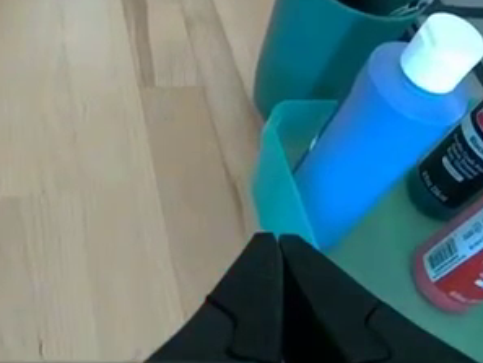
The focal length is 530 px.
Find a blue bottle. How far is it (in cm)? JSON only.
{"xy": [405, 104], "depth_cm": 22.6}
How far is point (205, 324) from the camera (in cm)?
6.7
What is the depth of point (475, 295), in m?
0.310
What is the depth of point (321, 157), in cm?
27.5
